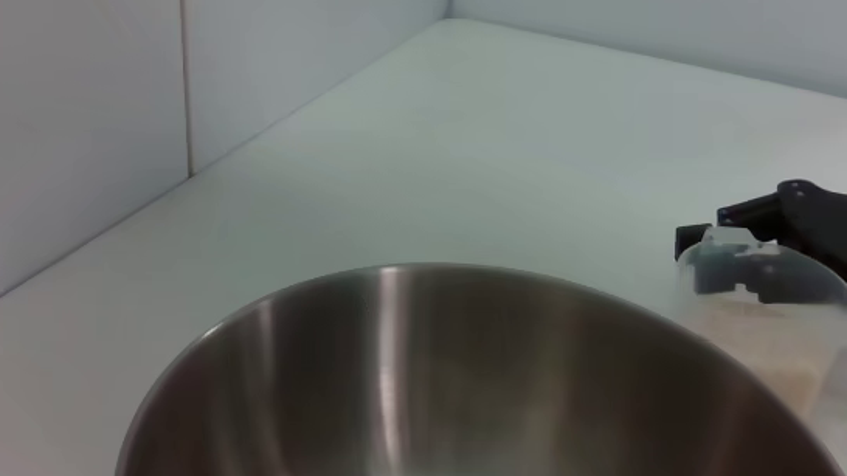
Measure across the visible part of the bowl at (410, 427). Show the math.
Physical size ≈ 21.6 cm
Edge pixels: (132, 427), (802, 427)
Apparent size = 802 - 132 = 670 px
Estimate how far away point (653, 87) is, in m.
0.766
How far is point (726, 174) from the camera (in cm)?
64.1
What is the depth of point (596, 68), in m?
0.795
